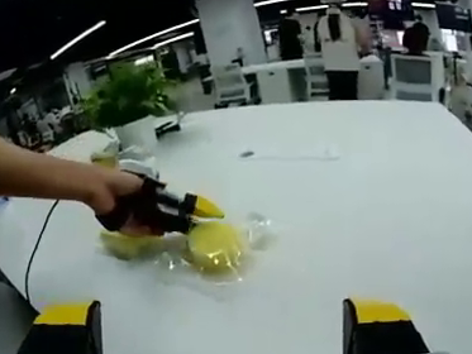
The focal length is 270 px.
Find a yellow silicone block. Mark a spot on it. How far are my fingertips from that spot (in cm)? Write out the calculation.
Where the fingertips would meet: at (243, 295), depth ≈ 12.8 cm
Yellow silicone block: at (217, 247), depth ≈ 35.5 cm
Ahead = object depth − fingertip depth = 35.5 − 12.8 = 22.7 cm
Right of the fingertips ≈ -1.7 cm
Down from the fingertips ≈ 2.7 cm
Straight-line distance = √(ahead² + right² + down²) = √(22.7² + (-1.7)² + 2.7²) = 22.9 cm
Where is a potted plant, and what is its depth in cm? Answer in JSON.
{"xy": [124, 103], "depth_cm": 82.9}
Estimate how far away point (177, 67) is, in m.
5.267
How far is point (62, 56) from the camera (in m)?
4.443
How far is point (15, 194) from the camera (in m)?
0.272
